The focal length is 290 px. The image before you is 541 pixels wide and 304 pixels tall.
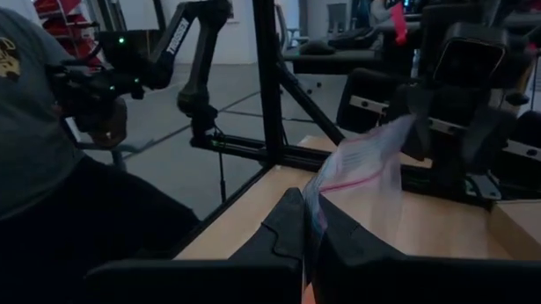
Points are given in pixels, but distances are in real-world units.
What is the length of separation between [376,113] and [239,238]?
31.4cm

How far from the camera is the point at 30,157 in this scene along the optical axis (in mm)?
635

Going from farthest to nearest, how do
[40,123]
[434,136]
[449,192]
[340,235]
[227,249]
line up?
[40,123] → [449,192] → [227,249] → [434,136] → [340,235]

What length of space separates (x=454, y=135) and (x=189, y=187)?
196.8cm

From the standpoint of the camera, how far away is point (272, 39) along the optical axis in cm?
57.0

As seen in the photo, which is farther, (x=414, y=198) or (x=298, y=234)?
(x=414, y=198)

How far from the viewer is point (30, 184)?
2.119 ft

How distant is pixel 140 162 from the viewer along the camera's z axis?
98.58 inches

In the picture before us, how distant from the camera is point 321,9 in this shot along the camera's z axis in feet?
15.363

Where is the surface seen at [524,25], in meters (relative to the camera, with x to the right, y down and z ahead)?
(0.627, -0.311, 0.696)

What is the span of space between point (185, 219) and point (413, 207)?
0.594 m

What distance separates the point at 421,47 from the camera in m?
0.311

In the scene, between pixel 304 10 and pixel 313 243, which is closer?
pixel 313 243

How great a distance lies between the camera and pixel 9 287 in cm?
56.5

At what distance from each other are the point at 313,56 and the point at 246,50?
4.717 meters

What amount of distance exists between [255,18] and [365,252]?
22.58 inches

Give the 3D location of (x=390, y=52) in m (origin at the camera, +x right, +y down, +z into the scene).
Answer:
(0.355, -0.296, 0.842)

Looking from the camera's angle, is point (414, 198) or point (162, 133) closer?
point (414, 198)

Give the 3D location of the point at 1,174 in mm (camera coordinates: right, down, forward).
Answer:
(-560, 47, 590)

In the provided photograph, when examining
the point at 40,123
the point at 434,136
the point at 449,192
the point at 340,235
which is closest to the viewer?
the point at 340,235

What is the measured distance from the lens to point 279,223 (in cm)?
7.4

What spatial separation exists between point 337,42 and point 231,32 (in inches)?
186.51

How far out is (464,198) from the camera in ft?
1.672
